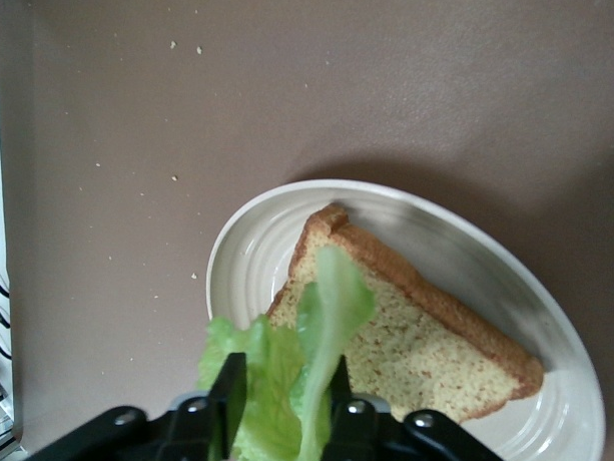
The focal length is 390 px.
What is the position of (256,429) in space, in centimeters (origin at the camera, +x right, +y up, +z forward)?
(-1.8, -7.3, 14.2)

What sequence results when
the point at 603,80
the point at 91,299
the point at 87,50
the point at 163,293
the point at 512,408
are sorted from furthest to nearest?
1. the point at 91,299
2. the point at 163,293
3. the point at 87,50
4. the point at 512,408
5. the point at 603,80

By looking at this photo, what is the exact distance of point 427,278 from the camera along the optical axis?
166mm

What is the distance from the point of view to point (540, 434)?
16.0 cm

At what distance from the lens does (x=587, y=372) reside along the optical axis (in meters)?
0.131

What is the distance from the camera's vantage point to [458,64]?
139mm

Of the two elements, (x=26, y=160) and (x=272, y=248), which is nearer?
(x=272, y=248)

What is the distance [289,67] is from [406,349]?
0.450ft

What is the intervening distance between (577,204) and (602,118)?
0.097 ft

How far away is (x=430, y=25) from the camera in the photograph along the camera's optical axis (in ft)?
0.456

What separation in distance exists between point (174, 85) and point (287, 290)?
0.429 ft

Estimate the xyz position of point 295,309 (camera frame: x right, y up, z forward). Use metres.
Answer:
(-0.006, -0.040, 0.196)

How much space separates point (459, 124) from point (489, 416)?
0.434 feet

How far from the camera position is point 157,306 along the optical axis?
32.7cm

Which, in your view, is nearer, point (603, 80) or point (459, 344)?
point (603, 80)

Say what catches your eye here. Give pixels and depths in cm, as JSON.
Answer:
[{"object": "bread slice", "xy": [431, 340], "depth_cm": 16.3}]

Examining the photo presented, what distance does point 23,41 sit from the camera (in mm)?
283

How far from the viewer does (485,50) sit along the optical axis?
5.23 inches
